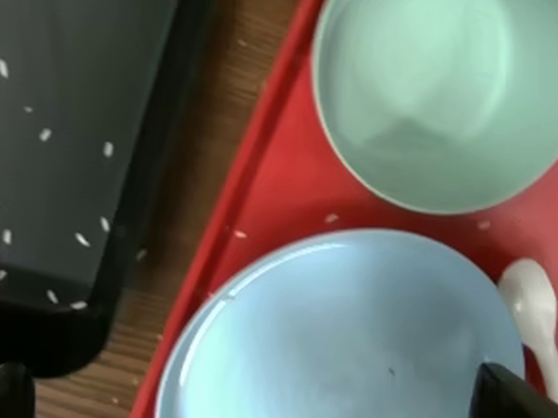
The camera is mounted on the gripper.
Can you tell how far pixel <374, 372> is from the camera? I need it in m. Roughly is fine. Digits only.
0.33

Can you tell how far pixel <207, 24> is from the camera? I need it in m. Roughly is fine. Digits only.
0.24

Can you tell how far pixel <557, 26> is from the camera? I need it in m. Roughly is fine. Digits only.
0.27

Can you tell how far pixel <362, 220> is from the camera? I need it in m. Roughly is fine. Digits only.
0.31

Can you tell how far pixel <341, 345> is from the camera? I need it in m. Roughly is fine. Digits only.
0.32

Can you tell how far pixel <249, 278> is from the camera? I need it in m. Roughly is fine. Digits only.
0.29

How far away does pixel <537, 300> sit from the point where this was shot? I need it in m. Roughly is fine. Digits only.
0.33

